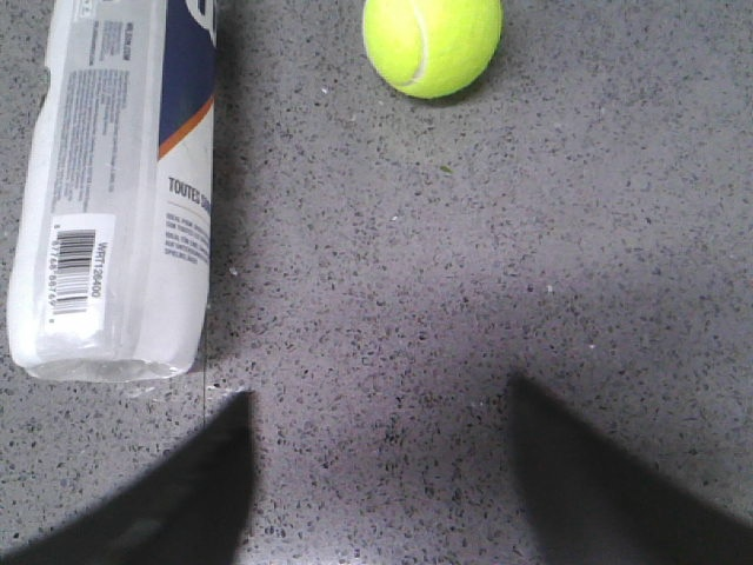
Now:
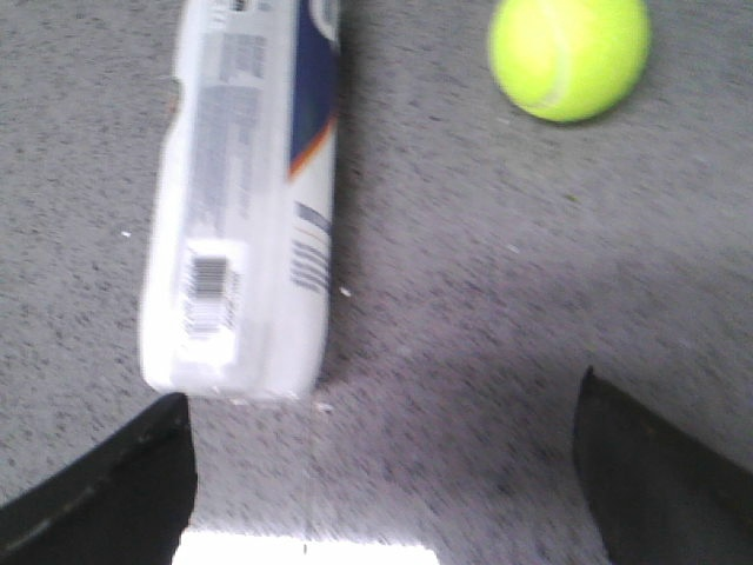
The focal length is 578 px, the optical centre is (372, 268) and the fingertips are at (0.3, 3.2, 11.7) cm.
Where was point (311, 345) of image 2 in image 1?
[189, 314]
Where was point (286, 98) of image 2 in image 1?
[155, 78]
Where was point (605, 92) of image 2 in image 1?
[464, 66]
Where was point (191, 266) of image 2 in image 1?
[56, 240]
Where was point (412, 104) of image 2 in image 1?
[295, 91]
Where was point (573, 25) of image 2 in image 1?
[428, 4]
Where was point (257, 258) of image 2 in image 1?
[125, 229]
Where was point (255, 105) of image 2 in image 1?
[123, 85]
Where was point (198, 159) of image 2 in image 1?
[65, 139]
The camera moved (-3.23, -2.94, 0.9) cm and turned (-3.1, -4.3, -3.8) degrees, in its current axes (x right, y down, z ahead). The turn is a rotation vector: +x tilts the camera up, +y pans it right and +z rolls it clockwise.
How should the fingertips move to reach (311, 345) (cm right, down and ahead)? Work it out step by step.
Match in image 1: (189, 314)
Lens distortion: small
Without the rotation = (189, 314) rotated by (3.1, 4.3, 3.8) degrees = (234, 271)
Parallax in x = 234 - 311 = -77 px
Pixels from centre = 234 - 372 = -138 px
Depth = (focal length × move right - pixels from centre × move ahead) / parallax = (578 × (-3.23) - (-138) × 0.9) / (-77) = (-1866.94 - (-124.2)) / (-77) = -1742.74 / (-77) = 22.6 cm
Right of the camera = (x - centre x) × depth / focal length = (311 - 372) × 22.6 / 578 = -2.4 cm
Down from the camera = (y - centre y) × depth / focal length = (345 - 268) × 22.6 / 578 = 3.0 cm
Offset = (right, down, depth) - fingertips = (-2.4, 3.0, 22.6) - (0.3, 3.2, 11.7) = (-2.7, -0.2, 10.9) cm
Between the fingers? no
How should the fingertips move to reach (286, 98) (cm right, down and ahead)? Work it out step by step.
Match in image 1: (155, 78)
Lens distortion: small
Without the rotation = (155, 78) rotated by (3.1, 4.3, 3.8) degrees = (213, 35)
Parallax in x = 213 - 286 = -73 px
Pixels from centre = 213 - 372 = -159 px
Depth = (focal length × move right - pixels from centre × move ahead) / parallax = (578 × (-3.23) - (-159) × 0.9) / (-73) = (-1866.94 - (-143.1)) / (-73) = -1723.84 / (-73) = 23.6 cm
Right of the camera = (x - centre x) × depth / focal length = (286 - 372) × 23.6 / 578 = -3.5 cm
Down from the camera = (y - centre y) × depth / focal length = (98 - 268) × 23.6 / 578 = -6.9 cm
Offset = (right, down, depth) - fingertips = (-3.5, -6.9, 23.6) - (0.3, 3.2, 11.7) = (-3.8, -10.1, 11.9) cm
Between the fingers? no
